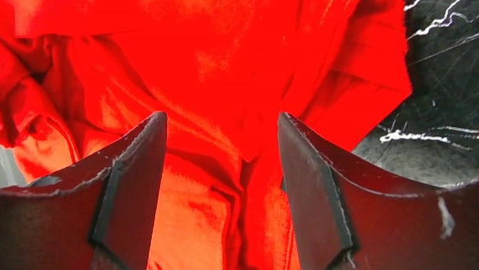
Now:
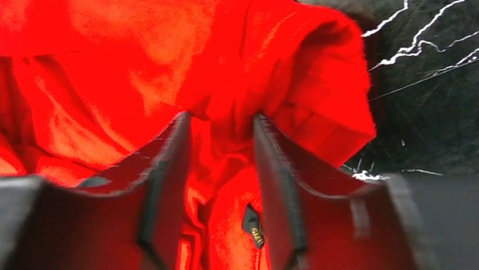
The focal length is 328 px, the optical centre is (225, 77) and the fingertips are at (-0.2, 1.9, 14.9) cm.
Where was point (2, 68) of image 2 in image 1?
[58, 50]
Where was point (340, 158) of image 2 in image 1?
[377, 118]
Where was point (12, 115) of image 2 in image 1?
[63, 93]
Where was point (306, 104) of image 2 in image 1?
[351, 69]
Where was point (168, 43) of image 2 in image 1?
[229, 16]
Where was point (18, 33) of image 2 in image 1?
[84, 14]
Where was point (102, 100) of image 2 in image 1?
[156, 72]
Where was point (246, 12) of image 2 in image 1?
out of view
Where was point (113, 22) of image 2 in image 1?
[178, 0]
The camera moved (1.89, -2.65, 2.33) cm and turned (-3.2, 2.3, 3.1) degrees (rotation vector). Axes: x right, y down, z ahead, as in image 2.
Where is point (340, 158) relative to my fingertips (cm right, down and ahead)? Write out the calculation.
Match in image 1: (377, 118)
Lens distortion: small
Corrected for the turn = (377, 118) rotated by (3.2, -2.3, -3.1) degrees = (362, 91)
Shift in y = 91 − 158 = -67 px
Pixels from centre = 91 − 77 = 14 px
Depth = (focal length × move down − pixels from centre × move ahead) / shift = (328 × (-2.65) − 14 × 2.33) / (-67) = (-869.2 − 32.62) / (-67) = -901.82 / (-67) = 13.5 cm
Right of the camera = (x − centre x) × depth / focal length = (340 − 225) × 13.5 / 328 = 4.7 cm
Down from the camera = (y − centre y) × depth / focal length = (158 − 77) × 13.5 / 328 = 3.3 cm
From the fingertips = (right, down, depth) − fingertips = (4.7, 3.3, 13.5) − (-0.2, 1.9, 14.9) = (4.9, 1.4, -1.4) cm
Is that point where the fingertips would close? maybe
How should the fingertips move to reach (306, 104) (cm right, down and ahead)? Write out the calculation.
Match in image 1: (351, 69)
Lens distortion: small
Corrected for the turn = (351, 69) rotated by (3.2, -2.3, -3.1) degrees = (335, 44)
Shift in y = 44 − 104 = -60 px
Pixels from centre = 44 − 77 = -33 px
Depth = (focal length × move down − pixels from centre × move ahead) / shift = (328 × (-2.65) − (-33) × 2.33) / (-60) = (-869.2 − (-76.89)) / (-60) = -792.31 / (-60) = 13.2 cm
Right of the camera = (x − centre x) × depth / focal length = (306 − 225) × 13.2 / 328 = 3.3 cm
Down from the camera = (y − centre y) × depth / focal length = (104 − 77) × 13.2 / 328 = 1.1 cm
From the fingertips = (right, down, depth) − fingertips = (3.3, 1.1, 13.2) − (-0.2, 1.9, 14.9) = (3.5, -0.8, -1.7) cm
Is that point where the fingertips would close? no
